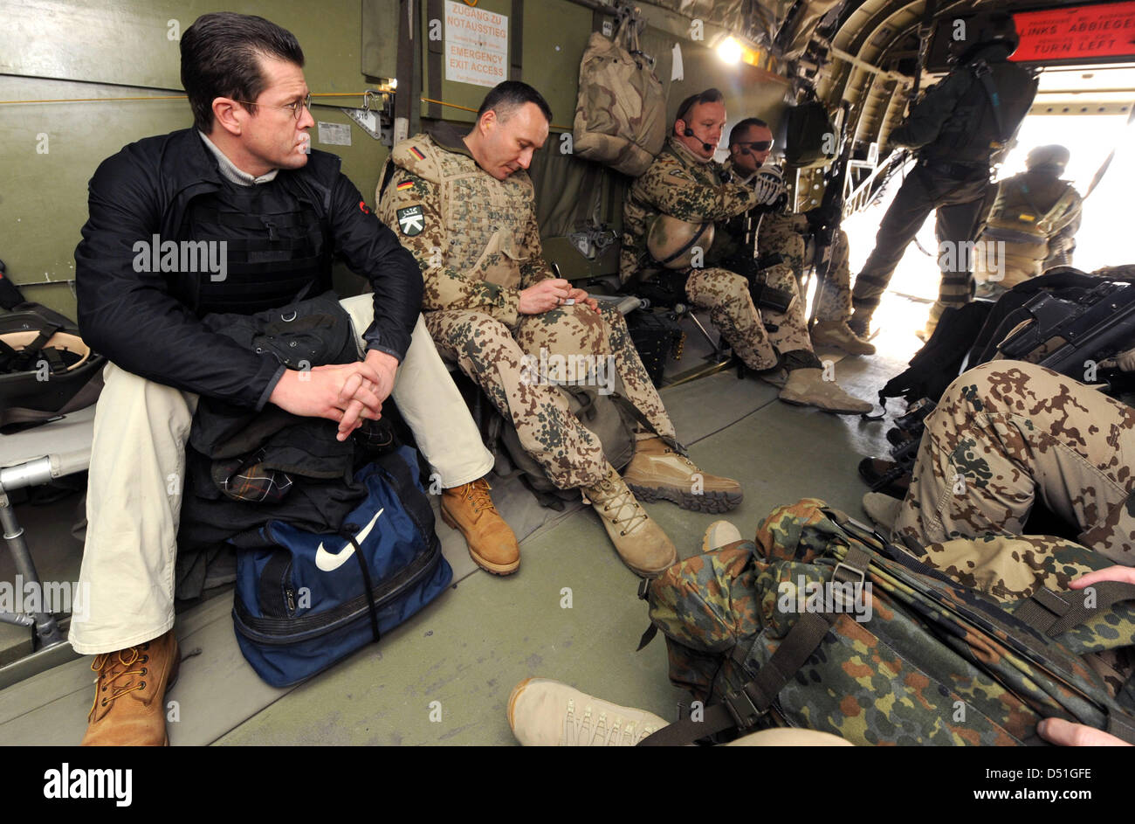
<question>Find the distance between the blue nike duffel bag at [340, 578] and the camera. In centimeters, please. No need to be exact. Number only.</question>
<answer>100</answer>
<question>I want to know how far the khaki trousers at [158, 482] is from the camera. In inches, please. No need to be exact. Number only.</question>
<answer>37</answer>
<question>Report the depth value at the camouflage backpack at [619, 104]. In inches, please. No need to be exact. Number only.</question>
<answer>77</answer>
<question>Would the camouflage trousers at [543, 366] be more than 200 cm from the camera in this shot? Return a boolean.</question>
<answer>false</answer>
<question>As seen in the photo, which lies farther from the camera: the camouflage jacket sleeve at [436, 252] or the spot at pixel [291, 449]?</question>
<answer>camouflage jacket sleeve at [436, 252]</answer>
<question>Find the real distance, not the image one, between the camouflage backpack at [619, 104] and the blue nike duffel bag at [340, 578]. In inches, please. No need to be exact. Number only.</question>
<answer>64</answer>
